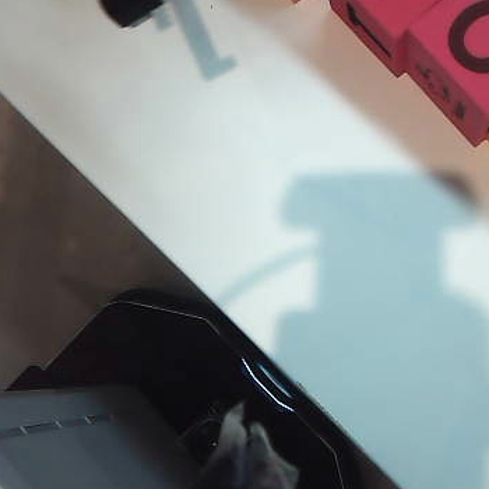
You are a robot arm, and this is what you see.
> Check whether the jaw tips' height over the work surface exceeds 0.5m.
no
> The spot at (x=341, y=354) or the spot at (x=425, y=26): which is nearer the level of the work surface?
spot at (x=341, y=354)
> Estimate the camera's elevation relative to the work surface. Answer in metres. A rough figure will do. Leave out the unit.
0.30
